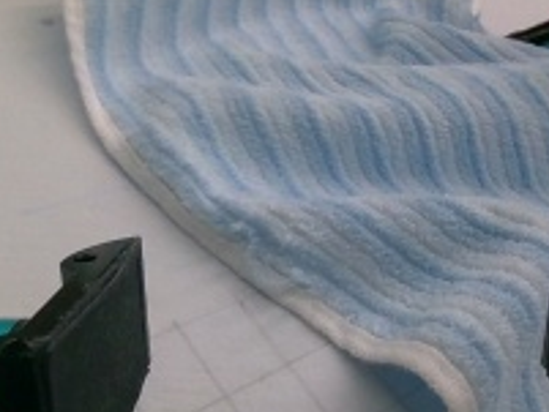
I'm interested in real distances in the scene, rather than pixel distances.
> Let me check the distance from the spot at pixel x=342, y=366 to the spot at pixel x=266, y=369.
Approx. 0.8 in.
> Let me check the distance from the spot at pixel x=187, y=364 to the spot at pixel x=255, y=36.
Approx. 6.6 in.
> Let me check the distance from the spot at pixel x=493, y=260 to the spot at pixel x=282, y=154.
Approx. 3.1 in.
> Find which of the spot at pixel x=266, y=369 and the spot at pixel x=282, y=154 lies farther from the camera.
The spot at pixel x=282, y=154.
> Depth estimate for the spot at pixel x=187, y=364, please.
Approx. 5.9 in.
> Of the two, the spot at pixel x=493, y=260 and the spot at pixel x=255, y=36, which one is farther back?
The spot at pixel x=255, y=36.
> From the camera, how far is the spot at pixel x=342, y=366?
Approx. 6.2 in.
